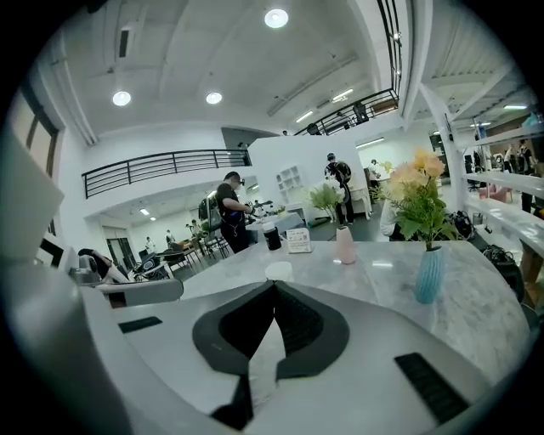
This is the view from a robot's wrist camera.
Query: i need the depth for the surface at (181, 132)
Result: 11.4 feet
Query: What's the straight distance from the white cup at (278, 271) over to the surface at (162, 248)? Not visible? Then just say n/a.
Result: 18.1 feet
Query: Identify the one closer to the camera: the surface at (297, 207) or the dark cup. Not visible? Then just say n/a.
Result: the dark cup
